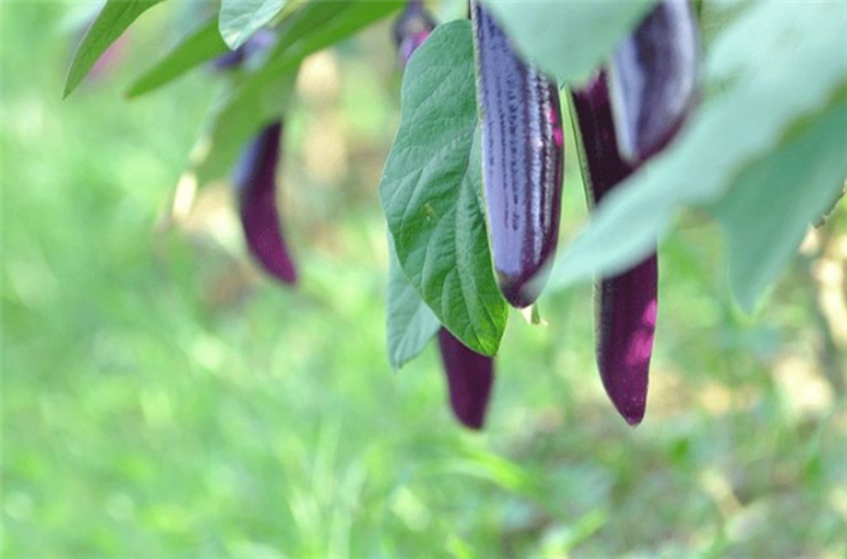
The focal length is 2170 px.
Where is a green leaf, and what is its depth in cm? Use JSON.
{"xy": [442, 191], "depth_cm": 117.7}
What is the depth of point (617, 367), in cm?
114.5
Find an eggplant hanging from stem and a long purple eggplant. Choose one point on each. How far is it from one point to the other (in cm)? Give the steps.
Eggplant hanging from stem: pixel (263, 203), depth ~ 167.1 cm
Long purple eggplant: pixel (630, 285), depth ~ 112.5 cm
Difference across the image ~ 23.9 cm
Depth difference = 167.1 - 112.5 = 54.6 cm
Straight-line distance = sqrt(difference across the image**2 + depth difference**2) = sqrt(23.9**2 + 54.6**2) = 59.6 cm
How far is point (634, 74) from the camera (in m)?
0.941
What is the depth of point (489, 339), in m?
1.169
